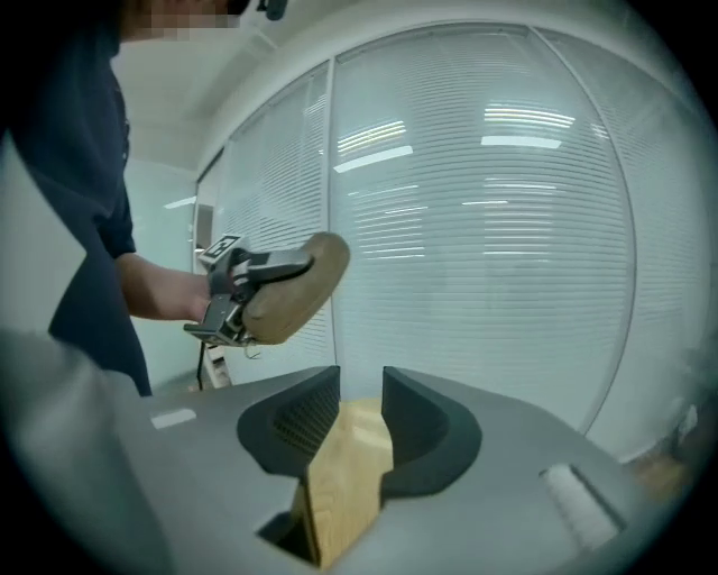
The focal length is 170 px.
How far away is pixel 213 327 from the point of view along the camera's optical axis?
169 millimetres

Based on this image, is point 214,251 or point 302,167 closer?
point 214,251

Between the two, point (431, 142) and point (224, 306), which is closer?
point (224, 306)

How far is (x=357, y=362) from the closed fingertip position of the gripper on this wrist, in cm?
53.0

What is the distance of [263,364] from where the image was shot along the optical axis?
87.9 cm

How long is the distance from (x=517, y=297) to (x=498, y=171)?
0.349 metres

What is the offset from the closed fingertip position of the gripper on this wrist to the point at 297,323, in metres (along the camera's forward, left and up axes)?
(0.093, 0.071, 0.006)

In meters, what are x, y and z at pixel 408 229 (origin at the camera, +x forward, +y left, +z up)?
(0.470, -0.141, 0.163)

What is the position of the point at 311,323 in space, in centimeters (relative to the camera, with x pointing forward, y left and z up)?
(65.9, 19.9, -15.5)

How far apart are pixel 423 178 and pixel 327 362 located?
735 mm

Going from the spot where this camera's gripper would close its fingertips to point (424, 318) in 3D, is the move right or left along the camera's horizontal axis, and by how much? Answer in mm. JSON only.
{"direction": "right", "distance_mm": 194}

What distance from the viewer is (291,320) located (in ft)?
0.634

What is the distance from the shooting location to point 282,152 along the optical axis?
2.277 ft

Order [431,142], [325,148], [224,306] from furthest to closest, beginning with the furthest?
1. [325,148]
2. [431,142]
3. [224,306]

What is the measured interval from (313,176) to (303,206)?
0.128 meters

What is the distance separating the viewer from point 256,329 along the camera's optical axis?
0.185m

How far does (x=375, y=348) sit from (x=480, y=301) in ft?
1.167

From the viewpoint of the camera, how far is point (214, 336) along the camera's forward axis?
171 mm

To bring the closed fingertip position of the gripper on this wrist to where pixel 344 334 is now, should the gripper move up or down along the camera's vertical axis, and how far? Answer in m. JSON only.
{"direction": "down", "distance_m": 0.122}

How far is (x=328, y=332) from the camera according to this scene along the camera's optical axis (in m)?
0.628

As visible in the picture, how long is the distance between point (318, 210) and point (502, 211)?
60.2 centimetres

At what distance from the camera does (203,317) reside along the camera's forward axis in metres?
0.177

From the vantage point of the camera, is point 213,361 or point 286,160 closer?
point 286,160

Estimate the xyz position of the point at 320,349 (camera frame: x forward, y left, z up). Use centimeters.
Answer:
(65.6, 16.4, -26.2)

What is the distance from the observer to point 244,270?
188 millimetres

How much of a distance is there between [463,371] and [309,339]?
0.583 metres

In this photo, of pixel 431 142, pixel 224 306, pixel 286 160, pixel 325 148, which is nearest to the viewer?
pixel 224 306
